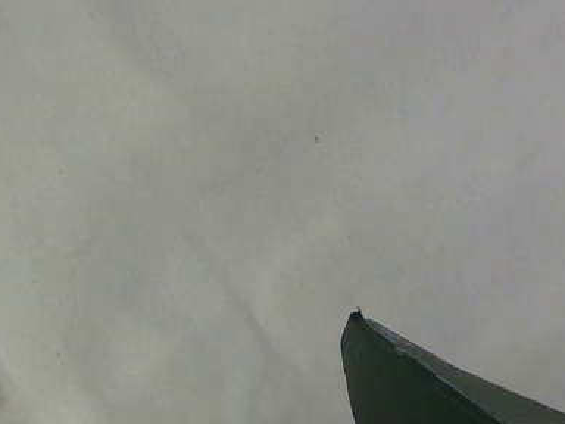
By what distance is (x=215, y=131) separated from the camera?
26.3 centimetres

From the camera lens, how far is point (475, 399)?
0.099 meters

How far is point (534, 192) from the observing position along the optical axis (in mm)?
288

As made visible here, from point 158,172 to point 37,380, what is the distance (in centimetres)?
9.4

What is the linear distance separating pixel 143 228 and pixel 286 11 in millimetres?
112

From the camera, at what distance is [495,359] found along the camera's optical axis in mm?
269

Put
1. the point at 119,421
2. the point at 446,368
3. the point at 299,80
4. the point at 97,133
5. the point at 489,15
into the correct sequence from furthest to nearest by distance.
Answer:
the point at 489,15
the point at 299,80
the point at 97,133
the point at 119,421
the point at 446,368

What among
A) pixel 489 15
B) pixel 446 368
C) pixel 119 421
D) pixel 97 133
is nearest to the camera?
pixel 446 368

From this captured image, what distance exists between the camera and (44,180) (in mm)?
243

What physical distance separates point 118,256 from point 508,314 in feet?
0.522

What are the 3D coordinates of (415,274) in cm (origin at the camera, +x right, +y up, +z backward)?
(5.2, -2.6, -26.9)

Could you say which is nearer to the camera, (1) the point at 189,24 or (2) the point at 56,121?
(2) the point at 56,121

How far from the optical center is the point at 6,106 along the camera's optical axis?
0.245 m

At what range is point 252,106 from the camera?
26.8 cm

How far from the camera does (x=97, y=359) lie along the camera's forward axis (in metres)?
0.233

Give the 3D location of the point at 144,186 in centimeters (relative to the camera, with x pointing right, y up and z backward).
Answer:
(-5.5, 1.0, -25.1)

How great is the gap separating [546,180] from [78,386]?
0.691ft

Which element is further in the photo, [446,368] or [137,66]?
[137,66]

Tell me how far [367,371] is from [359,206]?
14.0 centimetres

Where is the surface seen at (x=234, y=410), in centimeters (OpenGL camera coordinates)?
(-1.9, -7.6, -24.1)

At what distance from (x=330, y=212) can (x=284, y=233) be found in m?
0.021

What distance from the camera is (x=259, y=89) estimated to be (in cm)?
27.1
